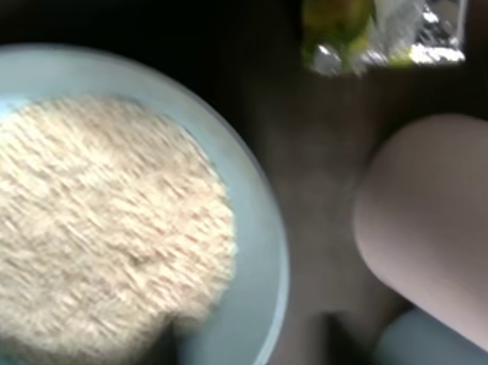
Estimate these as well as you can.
> Is the rice still farther away than 8.8 centimetres along the line the tool tip is pointing? Reply YES or NO.
NO.
> From the jaws, how far left or right is the rice?
5.4 centimetres to the left.
